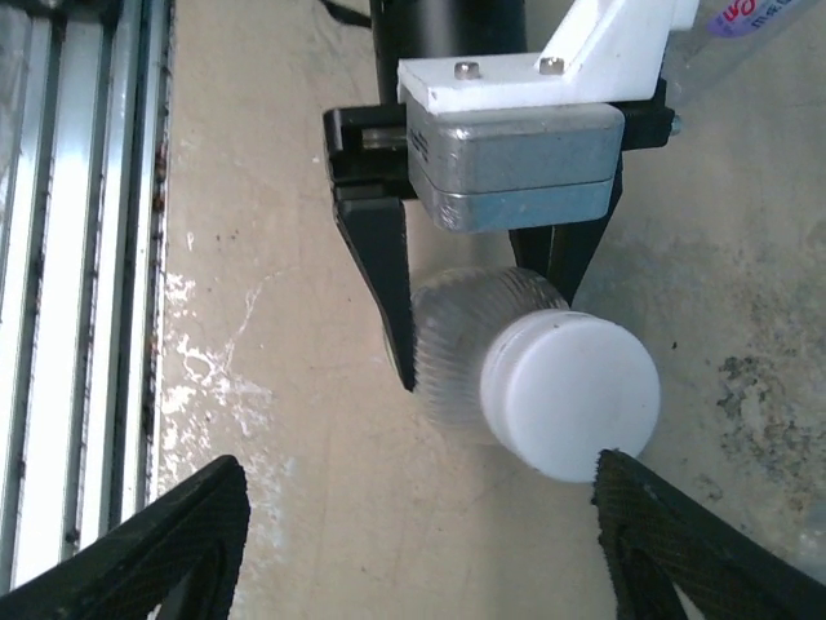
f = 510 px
**Question:** Could you tell me whether the white cap would fit into a gap 0.02 m wide? Answer in JSON.
**Answer:** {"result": false}

